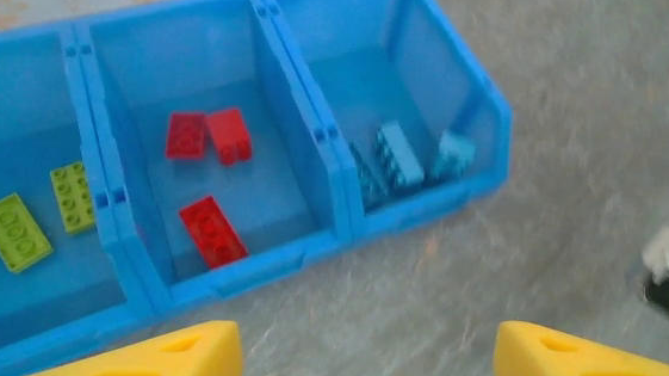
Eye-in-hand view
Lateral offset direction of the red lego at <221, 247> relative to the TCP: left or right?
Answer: left
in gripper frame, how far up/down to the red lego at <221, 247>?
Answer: down 15.7 centimeters
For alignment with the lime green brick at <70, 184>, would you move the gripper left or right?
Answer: left
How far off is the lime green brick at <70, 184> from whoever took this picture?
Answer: approximately 40.9 centimeters
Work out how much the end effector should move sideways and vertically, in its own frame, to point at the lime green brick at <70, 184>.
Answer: left 26.0 centimeters / down 11.9 centimeters
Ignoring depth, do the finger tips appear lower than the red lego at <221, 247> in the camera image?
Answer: yes
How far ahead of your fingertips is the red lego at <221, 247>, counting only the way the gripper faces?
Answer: approximately 25.1 centimeters
